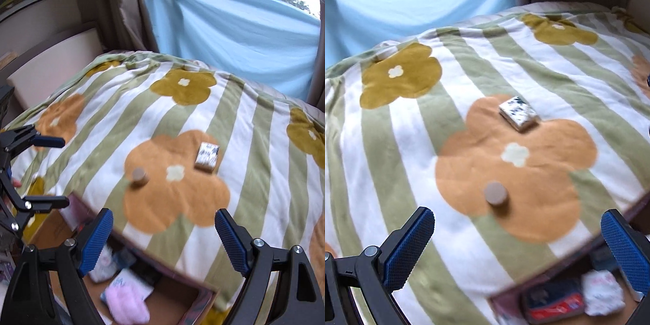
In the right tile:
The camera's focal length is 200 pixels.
Query: Which of these is closer to the viewer: the red-blue case near (556, 305) or the flowered blanket near (356, 166)?
Result: red-blue case
Query: How far away does the white patterned pack near (601, 293) sit from the point where this was shot? [cm] Number only.
Result: 19.6
Query: Nearer to camera: the small patterned block near (518, 113), or the small tan cylinder near (496, 196)?
Result: small tan cylinder
Query: Teleop here, how wide is the small tan cylinder near (496, 196) so I can set the jaws? [cm] Number only.
Result: 3.9
Query: width of the small patterned block near (518, 113)? [cm] Number only.
Result: 7.6
